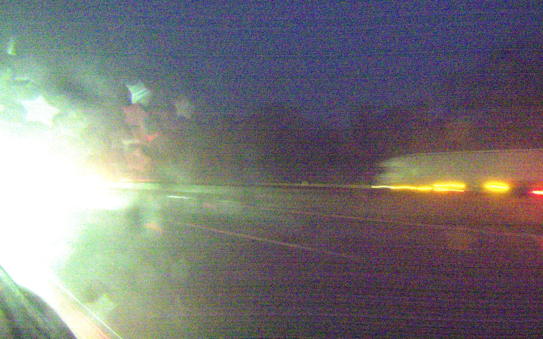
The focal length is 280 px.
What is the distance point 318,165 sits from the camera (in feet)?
184

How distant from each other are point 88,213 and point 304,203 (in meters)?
8.24

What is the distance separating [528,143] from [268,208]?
23114mm

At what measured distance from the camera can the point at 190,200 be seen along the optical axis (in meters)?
15.0

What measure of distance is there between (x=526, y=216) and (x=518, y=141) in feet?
67.6

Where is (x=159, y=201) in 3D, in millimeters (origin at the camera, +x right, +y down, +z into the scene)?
(-5701, 1710, 14938)

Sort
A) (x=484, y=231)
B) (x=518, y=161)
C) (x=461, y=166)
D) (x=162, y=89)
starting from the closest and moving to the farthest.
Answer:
(x=162, y=89)
(x=484, y=231)
(x=518, y=161)
(x=461, y=166)

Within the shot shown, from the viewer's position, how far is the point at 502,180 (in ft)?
75.1

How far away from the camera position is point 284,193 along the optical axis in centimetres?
1198

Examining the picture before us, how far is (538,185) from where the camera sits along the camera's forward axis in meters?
21.6

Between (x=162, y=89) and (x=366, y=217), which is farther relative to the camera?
(x=366, y=217)

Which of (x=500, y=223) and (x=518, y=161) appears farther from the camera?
(x=518, y=161)

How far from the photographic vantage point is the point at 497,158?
76.1 ft

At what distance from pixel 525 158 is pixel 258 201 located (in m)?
22.8

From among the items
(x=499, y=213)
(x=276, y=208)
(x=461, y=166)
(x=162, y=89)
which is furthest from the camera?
(x=461, y=166)

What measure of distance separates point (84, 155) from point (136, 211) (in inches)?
310

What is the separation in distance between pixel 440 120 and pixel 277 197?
4043 cm

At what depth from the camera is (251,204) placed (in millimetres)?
12786

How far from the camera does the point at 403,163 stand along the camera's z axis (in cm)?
2780

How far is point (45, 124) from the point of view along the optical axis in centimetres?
347

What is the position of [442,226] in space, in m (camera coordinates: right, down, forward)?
(4.61, 1.49, 7.44)

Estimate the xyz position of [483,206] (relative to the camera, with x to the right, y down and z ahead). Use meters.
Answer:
(5.84, 1.00, 7.62)

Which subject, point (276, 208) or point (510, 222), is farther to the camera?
point (276, 208)
